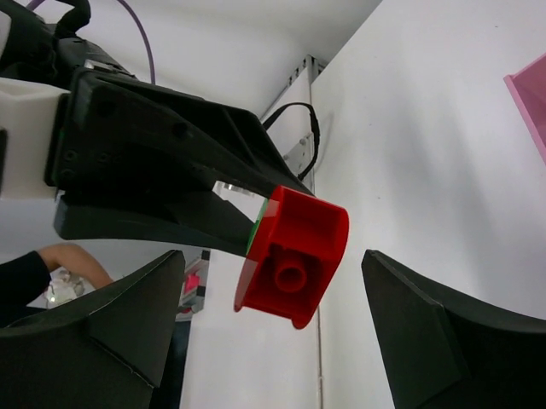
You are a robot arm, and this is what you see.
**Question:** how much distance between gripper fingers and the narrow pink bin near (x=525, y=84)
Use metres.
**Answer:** Estimated at 0.246 meters.

